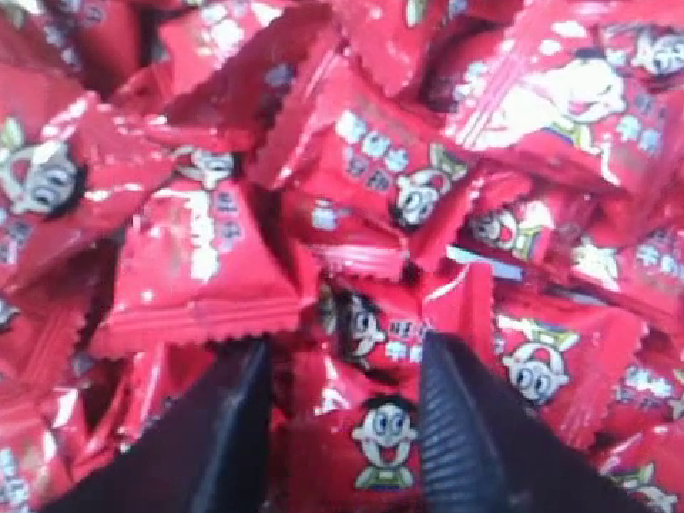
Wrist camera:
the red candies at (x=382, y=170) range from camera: 115 millimeters
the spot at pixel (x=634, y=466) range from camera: 139 millimeters
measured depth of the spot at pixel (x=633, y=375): 138 millimeters
